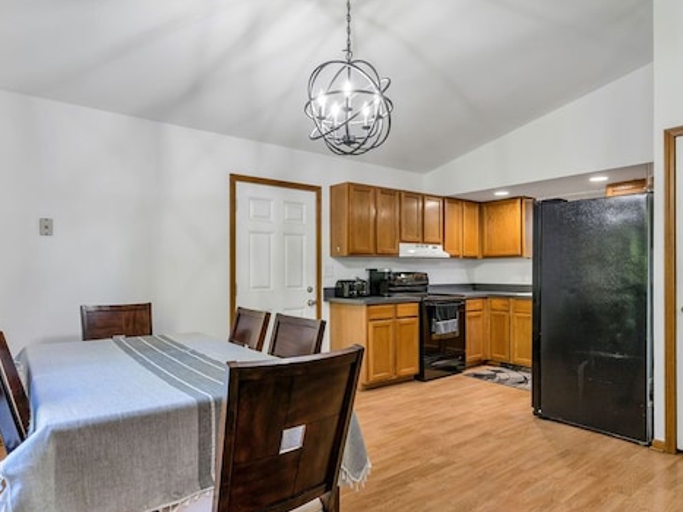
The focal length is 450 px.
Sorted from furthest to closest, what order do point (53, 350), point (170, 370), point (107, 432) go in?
point (53, 350)
point (170, 370)
point (107, 432)

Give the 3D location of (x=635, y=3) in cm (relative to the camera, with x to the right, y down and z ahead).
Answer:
(196, -168, 312)

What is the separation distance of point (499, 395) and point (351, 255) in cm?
193

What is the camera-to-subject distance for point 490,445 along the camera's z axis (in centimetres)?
295

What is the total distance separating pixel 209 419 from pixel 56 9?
2.33 meters

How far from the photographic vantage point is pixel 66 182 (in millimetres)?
3273

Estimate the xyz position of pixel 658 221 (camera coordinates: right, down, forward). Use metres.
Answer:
(2.06, -0.22, 2.96)

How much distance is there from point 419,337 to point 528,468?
7.00 feet

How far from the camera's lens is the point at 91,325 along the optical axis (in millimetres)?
2920

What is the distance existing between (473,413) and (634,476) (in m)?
1.25

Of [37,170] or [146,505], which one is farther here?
[37,170]

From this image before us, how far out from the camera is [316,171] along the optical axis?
4.66 metres

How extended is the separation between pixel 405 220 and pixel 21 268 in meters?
3.49

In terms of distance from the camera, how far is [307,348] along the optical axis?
2.05 metres

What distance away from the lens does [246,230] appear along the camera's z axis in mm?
4107

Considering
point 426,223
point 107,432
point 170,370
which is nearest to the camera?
point 107,432

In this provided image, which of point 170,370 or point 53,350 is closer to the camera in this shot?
point 170,370

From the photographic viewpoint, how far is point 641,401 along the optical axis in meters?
2.96

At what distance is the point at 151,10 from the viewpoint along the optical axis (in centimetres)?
257

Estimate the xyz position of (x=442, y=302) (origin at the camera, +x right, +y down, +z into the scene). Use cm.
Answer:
(107, 50, 479)

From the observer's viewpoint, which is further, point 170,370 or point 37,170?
point 37,170

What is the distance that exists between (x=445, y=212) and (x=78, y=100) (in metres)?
3.80

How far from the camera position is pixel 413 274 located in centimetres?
519
